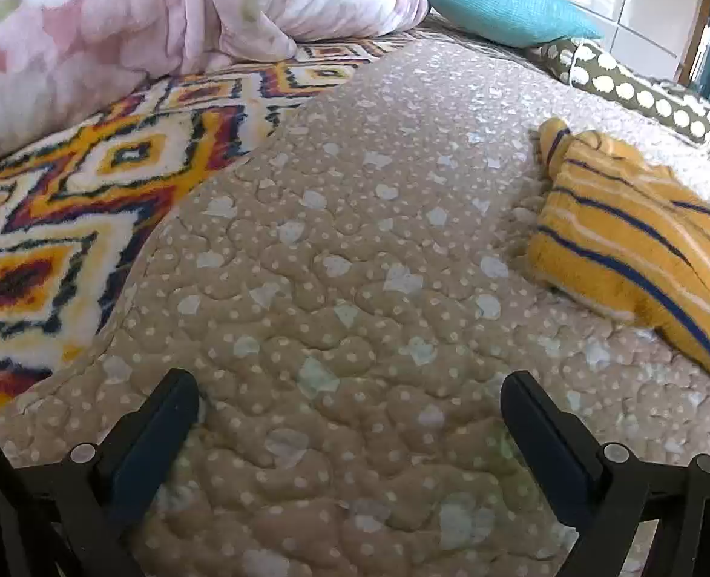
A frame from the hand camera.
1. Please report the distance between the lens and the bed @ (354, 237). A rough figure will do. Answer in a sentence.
The camera is 7 inches from the bed @ (354, 237).
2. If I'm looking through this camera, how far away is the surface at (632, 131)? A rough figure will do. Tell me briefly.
16 inches.
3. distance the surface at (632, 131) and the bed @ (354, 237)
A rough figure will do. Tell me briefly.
Close to 21 inches.
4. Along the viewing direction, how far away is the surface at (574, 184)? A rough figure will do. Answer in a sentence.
It's roughly 7 inches from the lens.
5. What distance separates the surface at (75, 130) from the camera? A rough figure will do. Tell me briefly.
Maybe 9 inches.
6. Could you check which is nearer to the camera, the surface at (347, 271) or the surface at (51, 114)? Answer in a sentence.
That's the surface at (347, 271).
